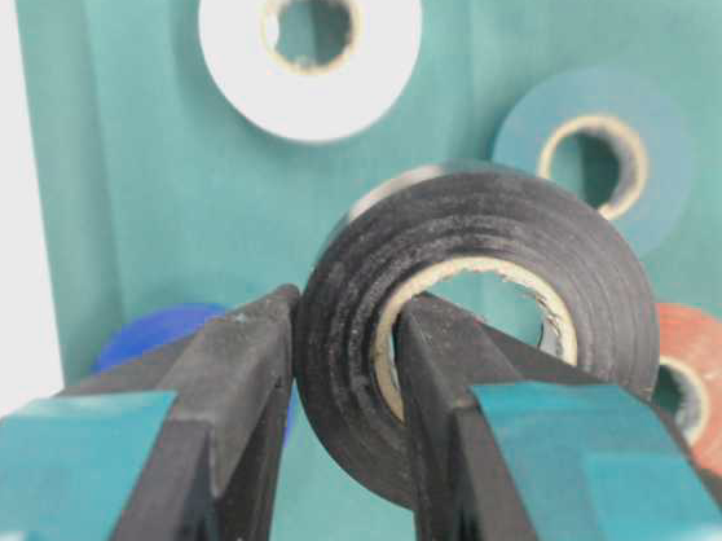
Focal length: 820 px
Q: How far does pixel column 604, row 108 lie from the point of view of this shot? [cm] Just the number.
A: 29.3
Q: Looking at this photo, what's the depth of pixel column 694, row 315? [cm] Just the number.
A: 29.7
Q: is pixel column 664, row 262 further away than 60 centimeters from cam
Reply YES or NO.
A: NO
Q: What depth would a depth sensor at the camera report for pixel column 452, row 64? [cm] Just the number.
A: 30.8
